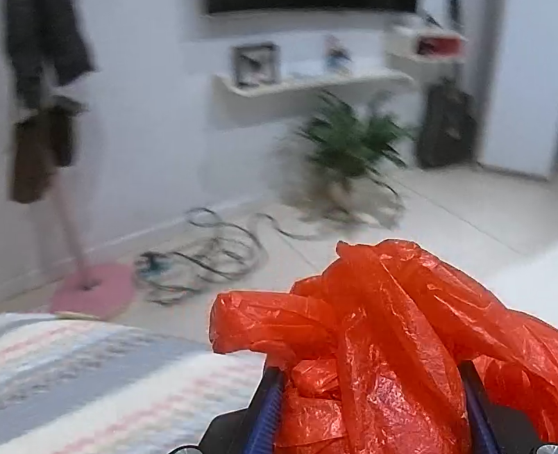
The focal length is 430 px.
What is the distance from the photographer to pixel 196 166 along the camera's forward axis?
1.766 meters

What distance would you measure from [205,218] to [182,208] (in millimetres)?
111

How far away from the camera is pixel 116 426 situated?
265 millimetres

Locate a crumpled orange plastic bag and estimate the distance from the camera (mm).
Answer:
(400, 408), 91 mm

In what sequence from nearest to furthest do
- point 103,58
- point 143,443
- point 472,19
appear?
point 143,443, point 103,58, point 472,19

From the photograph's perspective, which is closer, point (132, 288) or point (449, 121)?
point (132, 288)

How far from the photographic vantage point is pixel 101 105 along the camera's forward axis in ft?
4.792

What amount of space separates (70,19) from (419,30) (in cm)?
154.7

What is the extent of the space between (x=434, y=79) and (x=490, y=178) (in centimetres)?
65.5

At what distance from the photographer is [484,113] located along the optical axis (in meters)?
2.144

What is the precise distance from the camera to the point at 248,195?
1.949 meters

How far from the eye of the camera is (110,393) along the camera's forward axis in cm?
29.0

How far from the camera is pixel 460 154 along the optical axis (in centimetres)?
232.8

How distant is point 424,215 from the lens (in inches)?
74.61

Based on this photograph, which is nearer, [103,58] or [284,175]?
[103,58]

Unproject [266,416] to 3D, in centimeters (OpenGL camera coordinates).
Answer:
(-0.4, -4.3, -9.1)

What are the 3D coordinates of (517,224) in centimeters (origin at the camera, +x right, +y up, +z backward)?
(111.5, 3.1, -179.0)

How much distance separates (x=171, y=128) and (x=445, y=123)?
4.812ft
